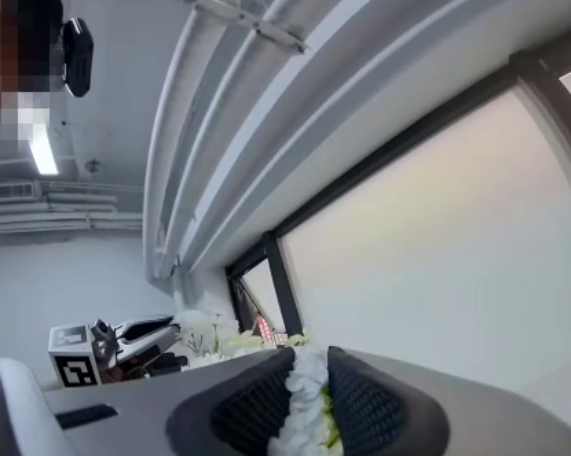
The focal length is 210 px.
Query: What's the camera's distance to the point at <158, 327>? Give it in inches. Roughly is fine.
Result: 12 inches
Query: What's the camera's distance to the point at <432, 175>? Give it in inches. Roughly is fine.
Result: 28 inches
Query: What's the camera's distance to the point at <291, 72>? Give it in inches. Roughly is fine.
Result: 27 inches
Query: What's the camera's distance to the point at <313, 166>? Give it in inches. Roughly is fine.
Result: 35 inches
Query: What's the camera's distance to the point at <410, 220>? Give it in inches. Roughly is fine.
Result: 31 inches
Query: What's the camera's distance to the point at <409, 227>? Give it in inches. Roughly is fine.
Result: 31 inches
